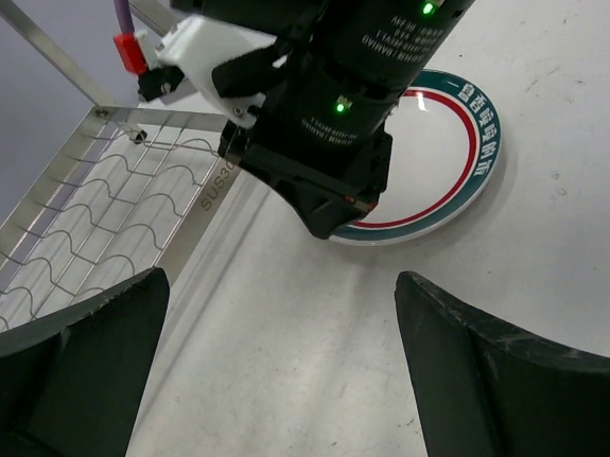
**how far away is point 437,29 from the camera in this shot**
0.169m

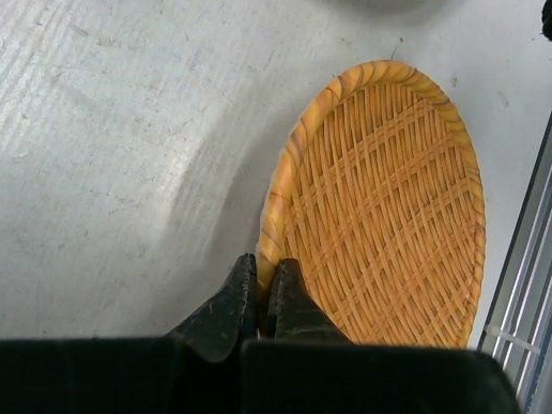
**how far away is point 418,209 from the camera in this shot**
0.215m

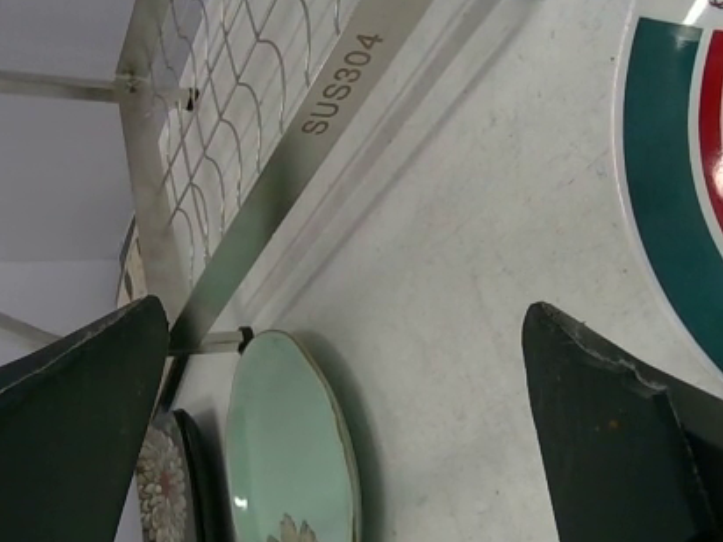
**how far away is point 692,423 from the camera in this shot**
0.083m

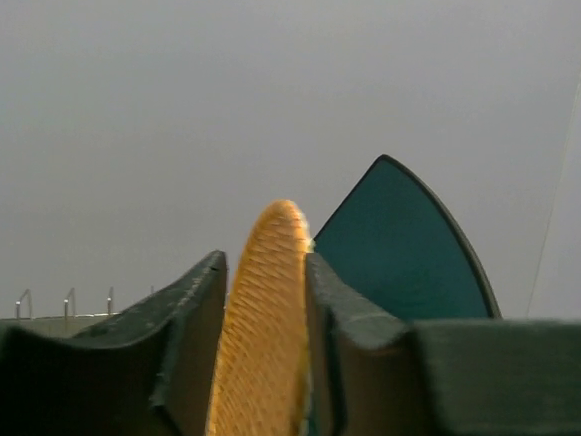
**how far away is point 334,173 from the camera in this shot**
0.448m

